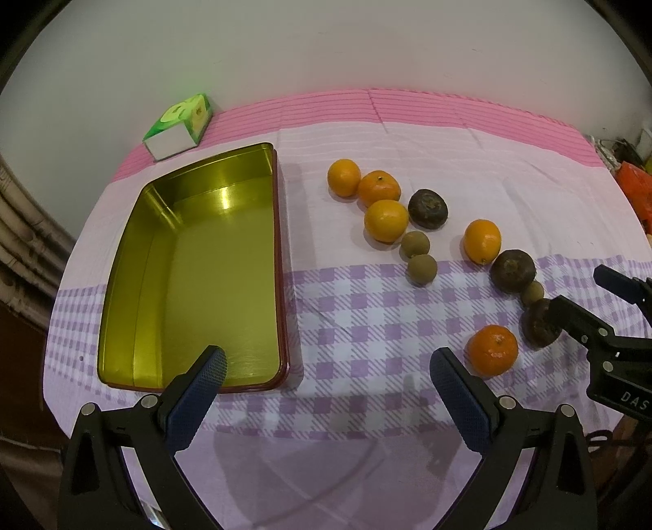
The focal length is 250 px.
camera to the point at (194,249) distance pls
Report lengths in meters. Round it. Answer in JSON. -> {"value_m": 0.23}
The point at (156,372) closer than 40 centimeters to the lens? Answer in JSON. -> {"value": true}
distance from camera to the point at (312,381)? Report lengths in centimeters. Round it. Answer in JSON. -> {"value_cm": 17}
